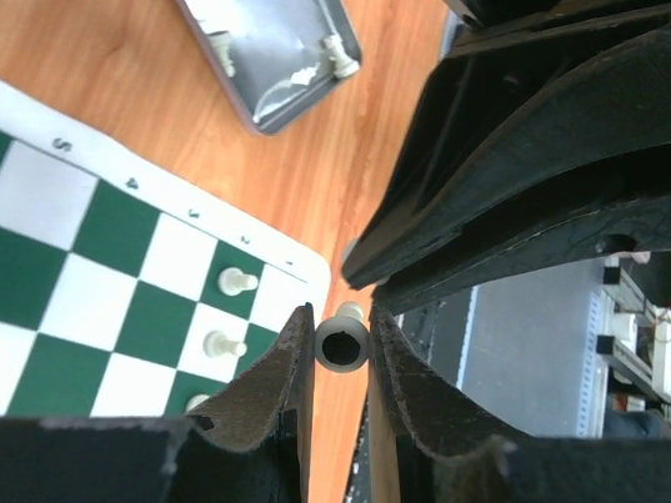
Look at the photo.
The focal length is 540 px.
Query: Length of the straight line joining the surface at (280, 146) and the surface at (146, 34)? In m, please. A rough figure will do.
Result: approx 0.10 m
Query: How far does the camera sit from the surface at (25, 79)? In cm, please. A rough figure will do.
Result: Depth: 23 cm.
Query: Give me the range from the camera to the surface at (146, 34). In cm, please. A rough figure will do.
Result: It's roughly 28 cm from the lens.
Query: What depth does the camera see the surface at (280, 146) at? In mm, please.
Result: It's about 343 mm away.
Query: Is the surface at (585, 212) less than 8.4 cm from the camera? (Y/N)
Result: N
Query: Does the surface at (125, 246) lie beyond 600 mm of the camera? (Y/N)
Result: N
